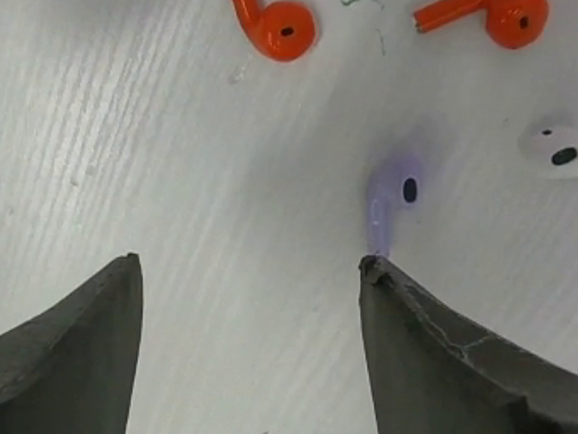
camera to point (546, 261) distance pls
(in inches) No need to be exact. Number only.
8
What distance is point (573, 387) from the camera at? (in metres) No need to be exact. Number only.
0.08
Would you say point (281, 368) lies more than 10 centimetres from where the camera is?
yes
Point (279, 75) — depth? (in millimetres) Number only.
180
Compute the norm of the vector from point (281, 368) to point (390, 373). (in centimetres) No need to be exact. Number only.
10
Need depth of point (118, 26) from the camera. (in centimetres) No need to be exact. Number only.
18
